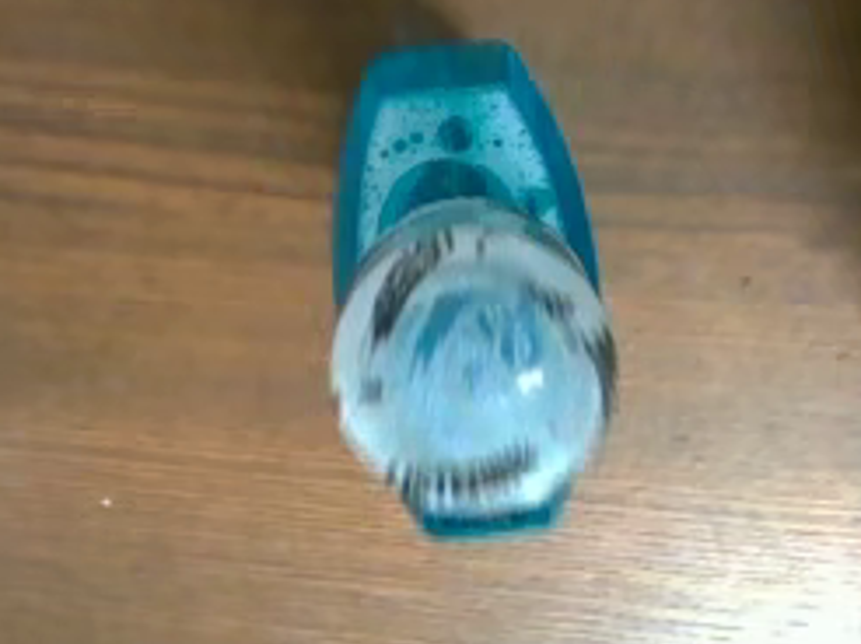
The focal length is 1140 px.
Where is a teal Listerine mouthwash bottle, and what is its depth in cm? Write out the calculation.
Pixel: (474, 351)
Edges: (334, 288), (596, 288)
Size in pixels = 596 - 334 = 262 px
True size ≈ 2.9 cm
Distance = focal length × true size / size in pixels = 1140 × 2.9 / 262 = 12.6 cm
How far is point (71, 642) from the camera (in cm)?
31.8
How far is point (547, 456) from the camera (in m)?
0.122
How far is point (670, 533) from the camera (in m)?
0.301
